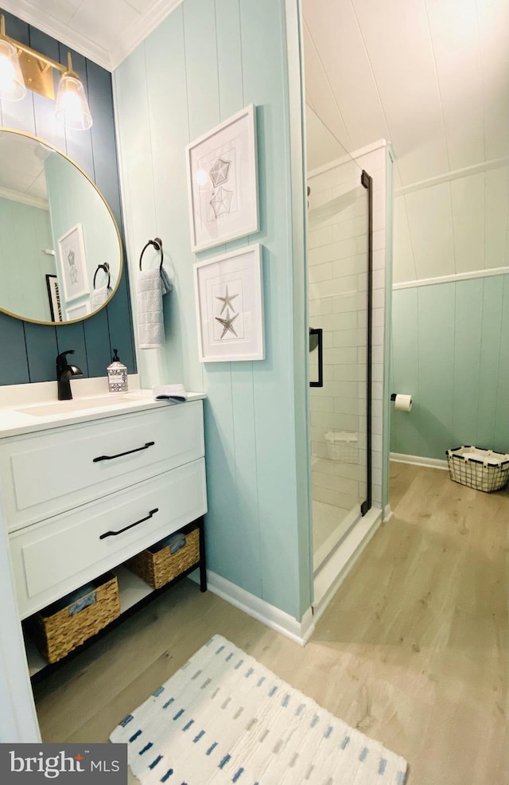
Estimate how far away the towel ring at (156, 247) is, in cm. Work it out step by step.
Endpoints: (160, 238), (160, 268)
Physical size ~ 13.9 cm
Apparent size = 268 - 238 = 30 px
Focal length ~ 310 px
Depth = focal length * physical size / apparent size = 310 * 13.9 / 30 = 143.6 cm
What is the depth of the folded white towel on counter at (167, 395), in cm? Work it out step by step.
Endpoints: (153, 395), (187, 394)
Physical size ~ 13.4 cm
Apparent size = sqrt((187 - 153)**2 + (395 - 394)**2) = 34 px
Depth = focal length * physical size / apparent size = 310 * 13.4 / 34 = 122.2 cm
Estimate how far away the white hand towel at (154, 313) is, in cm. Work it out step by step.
Endpoints: (154, 268), (153, 348)
Physical size ~ 35.6 cm
Apparent size = sqrt((154 - 153)**2 + (348 - 268)**2) = 80 px
Depth = focal length * physical size / apparent size = 310 * 35.6 / 80 = 137.9 cm
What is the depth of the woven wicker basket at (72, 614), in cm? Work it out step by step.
Endpoints: (39, 644), (119, 595)
Physical size ~ 31.5 cm
Apparent size = sqrt((119 - 39)**2 + (644 - 595)**2) = 94 px
Depth = focal length * physical size / apparent size = 310 * 31.5 / 94 = 103.9 cm
